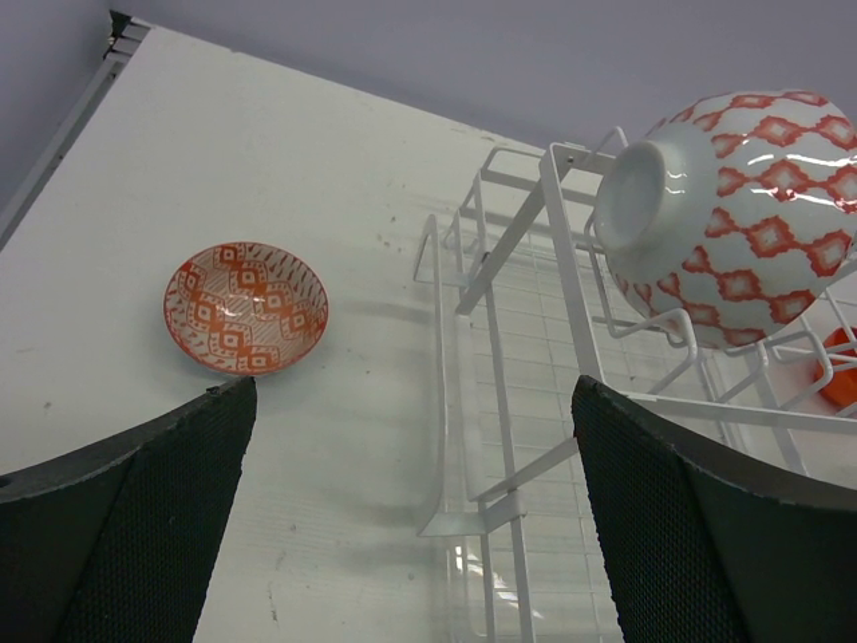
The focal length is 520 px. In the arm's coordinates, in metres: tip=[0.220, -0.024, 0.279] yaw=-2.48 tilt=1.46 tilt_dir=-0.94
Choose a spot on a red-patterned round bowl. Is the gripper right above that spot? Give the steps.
Red-patterned round bowl: at (245, 304)
Spot straight below the gripper: (303, 577)
Gap right in the image ≈ -0.078 m
Gap up in the image ≈ 0.203 m
Image right, in the arm's axes = (cos(yaw), sin(yaw)) = (cos(-2.48), sin(-2.48)) = (-0.789, -0.614)
Image up, in the arm's axes = (-sin(yaw), cos(yaw)) = (0.614, -0.789)
Move = gap right × image right + gap up × image up = -0.078 × (-0.789, -0.614) + 0.203 × (0.614, -0.789) = (0.186, -0.112) m
New position = tip + move = (0.220, -0.024) + (0.186, -0.112) = (0.406, -0.136) m
Distance to move = √(0.186² + (-0.112)²) = 0.217 m
Lined up (within 0.02 m)? 0.217 ≥ 0.02, so no
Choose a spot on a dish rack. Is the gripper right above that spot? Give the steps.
Dish rack: at (530, 311)
Spot straight below the gripper: (303, 577)
Gap right in the image ≈ 0.198 m
Gap up in the image ≈ 0.265 m
Image right, in the arm's axes = (cos(yaw), sin(yaw)) = (cos(-2.48), sin(-2.48)) = (-0.789, -0.614)
Image up, in the arm's axes = (-sin(yaw), cos(yaw)) = (0.614, -0.789)
Move = gap right × image right + gap up × image up = 0.198 × (-0.789, -0.614) + 0.265 × (0.614, -0.789) = (0.006, -0.331) m
New position = tip + move = (0.220, -0.024) + (0.006, -0.331) = (0.226, -0.355) m
Distance to move = √(0.006² + (-0.331)²) = 0.331 m
Lined up (within 0.02 m)? 0.331 ≥ 0.02, so no
